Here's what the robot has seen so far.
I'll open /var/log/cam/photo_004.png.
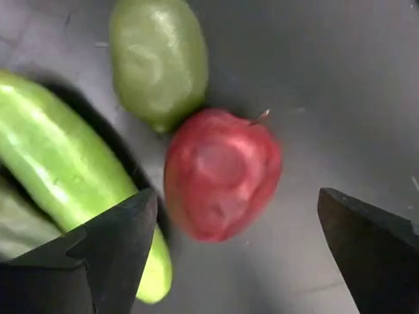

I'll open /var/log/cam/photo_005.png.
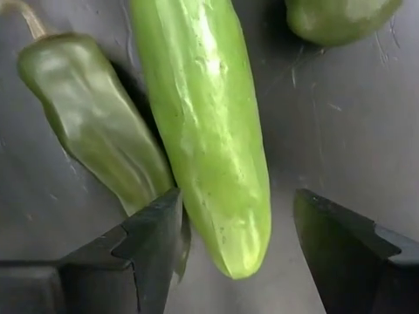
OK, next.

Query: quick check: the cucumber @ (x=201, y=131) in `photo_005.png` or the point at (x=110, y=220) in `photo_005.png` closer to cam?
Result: the cucumber @ (x=201, y=131) in `photo_005.png`
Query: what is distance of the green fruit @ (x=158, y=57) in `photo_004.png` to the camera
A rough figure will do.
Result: 15 cm
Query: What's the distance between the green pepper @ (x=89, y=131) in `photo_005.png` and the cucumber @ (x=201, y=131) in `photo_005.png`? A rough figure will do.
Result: 5 cm
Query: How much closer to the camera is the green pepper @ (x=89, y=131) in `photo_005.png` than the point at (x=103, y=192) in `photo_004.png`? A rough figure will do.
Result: 5 cm
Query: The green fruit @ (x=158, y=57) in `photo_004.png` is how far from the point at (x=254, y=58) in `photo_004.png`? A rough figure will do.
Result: 8 cm
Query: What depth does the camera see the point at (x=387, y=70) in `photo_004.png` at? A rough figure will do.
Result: 21 cm
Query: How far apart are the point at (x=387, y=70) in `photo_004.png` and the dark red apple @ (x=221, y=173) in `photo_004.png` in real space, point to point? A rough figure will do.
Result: 16 cm
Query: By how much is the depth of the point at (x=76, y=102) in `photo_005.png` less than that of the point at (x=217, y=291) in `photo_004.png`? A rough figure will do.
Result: 11 cm
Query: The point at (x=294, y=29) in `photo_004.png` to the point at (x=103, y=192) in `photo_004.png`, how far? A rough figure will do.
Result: 17 cm
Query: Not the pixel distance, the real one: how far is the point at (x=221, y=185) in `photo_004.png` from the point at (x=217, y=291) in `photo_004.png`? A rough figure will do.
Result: 13 cm
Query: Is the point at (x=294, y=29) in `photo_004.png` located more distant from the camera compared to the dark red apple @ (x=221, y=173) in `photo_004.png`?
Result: yes
